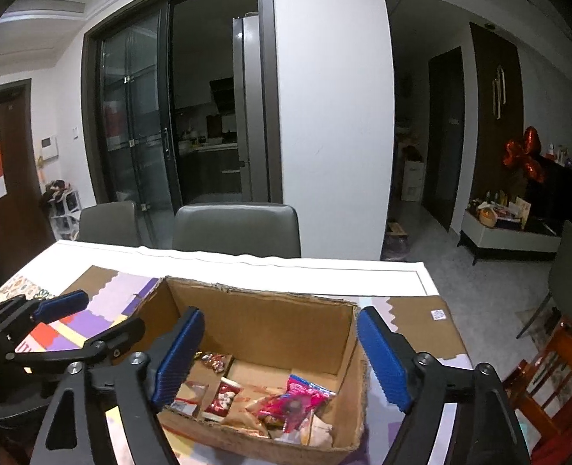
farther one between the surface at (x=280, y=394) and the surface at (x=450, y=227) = The surface at (x=450, y=227).
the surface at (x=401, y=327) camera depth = 0.36 m.
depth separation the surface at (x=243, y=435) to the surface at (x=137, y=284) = 0.38 m.
